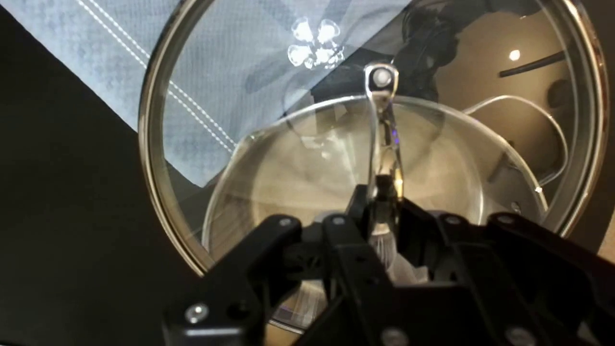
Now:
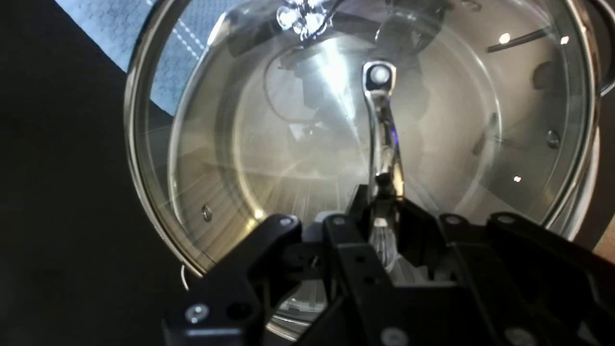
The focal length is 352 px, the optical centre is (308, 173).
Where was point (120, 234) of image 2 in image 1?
[161, 286]
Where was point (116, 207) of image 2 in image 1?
[157, 263]
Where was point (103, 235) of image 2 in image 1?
[147, 287]
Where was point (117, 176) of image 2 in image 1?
[158, 238]
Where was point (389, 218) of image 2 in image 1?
on the gripper
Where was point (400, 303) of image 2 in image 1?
on the gripper
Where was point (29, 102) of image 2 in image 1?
[85, 182]
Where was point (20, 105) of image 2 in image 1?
[78, 184]
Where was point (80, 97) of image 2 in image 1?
[126, 176]
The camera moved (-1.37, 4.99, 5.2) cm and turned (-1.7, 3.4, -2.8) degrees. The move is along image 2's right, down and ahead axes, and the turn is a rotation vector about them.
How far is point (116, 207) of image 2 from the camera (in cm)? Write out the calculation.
Match in image 1: (157, 263)
Lens distortion: small
Corrected for the turn = (157, 263) rotated by (1.7, -3.4, 2.8) degrees = (129, 246)
Disparity in y = 246 - 207 = 39 px
Pixels from centre = 246 - 173 = 73 px
Depth = (focal length * move down - pixels from centre * move ahead) / disparity = (352 * 4.99 - 73 * 5.2) / 39 = (1756.48 - 379.6) / 39 = 1376.88 / 39 = 35.3 cm
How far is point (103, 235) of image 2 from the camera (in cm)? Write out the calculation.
Match in image 1: (147, 287)
Lens distortion: small
Corrected for the turn = (147, 287) rotated by (1.7, -3.4, 2.8) degrees = (117, 270)
Disparity in y = 270 - 235 = 35 px
Pixels from centre = 270 - 173 = 97 px
Depth = (focal length * move down - pixels from centre * move ahead) / disparity = (352 * 4.99 - 97 * 5.2) / 35 = (1756.48 - 504.4) / 35 = 1252.08 / 35 = 35.8 cm
